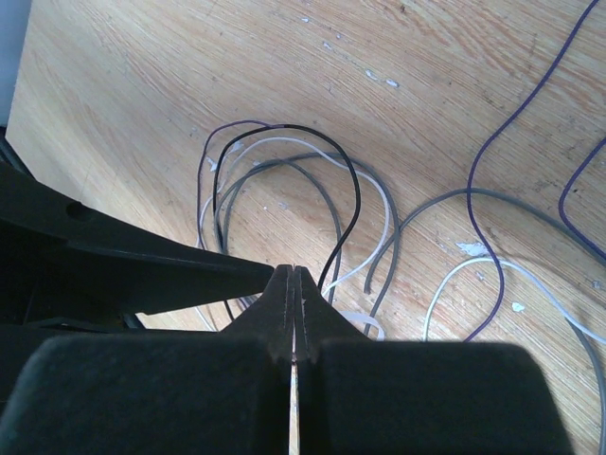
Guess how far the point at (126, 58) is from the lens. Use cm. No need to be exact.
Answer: Roughly 36 centimeters
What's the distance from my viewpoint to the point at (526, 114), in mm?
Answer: Roughly 181 millimeters
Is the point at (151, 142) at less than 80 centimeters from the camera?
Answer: Yes
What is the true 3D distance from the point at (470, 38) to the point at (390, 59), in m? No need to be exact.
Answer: Roughly 0.04 meters
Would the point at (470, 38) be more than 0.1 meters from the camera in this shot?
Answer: Yes
